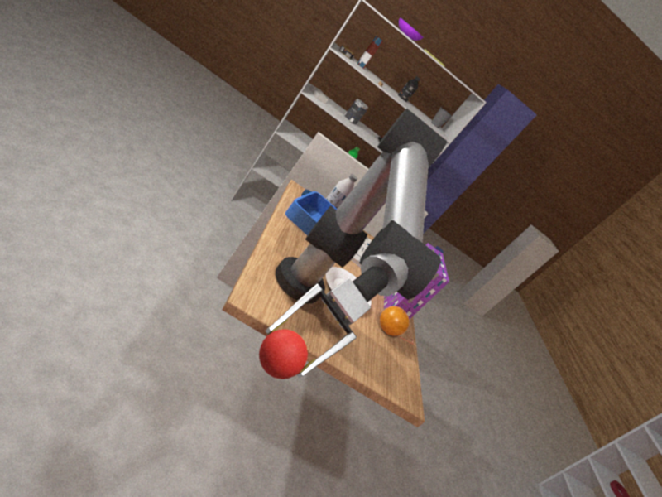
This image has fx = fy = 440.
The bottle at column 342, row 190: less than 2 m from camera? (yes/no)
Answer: yes
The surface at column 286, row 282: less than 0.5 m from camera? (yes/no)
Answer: no
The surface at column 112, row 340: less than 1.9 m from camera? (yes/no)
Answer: yes
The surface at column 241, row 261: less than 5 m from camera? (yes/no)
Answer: yes
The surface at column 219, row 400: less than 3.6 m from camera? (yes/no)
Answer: yes
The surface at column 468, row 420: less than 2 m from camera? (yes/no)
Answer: no
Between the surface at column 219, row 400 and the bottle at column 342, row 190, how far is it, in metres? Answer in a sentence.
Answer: A string stretched from the bottle at column 342, row 190 to the surface at column 219, row 400 would measure 0.90 m.
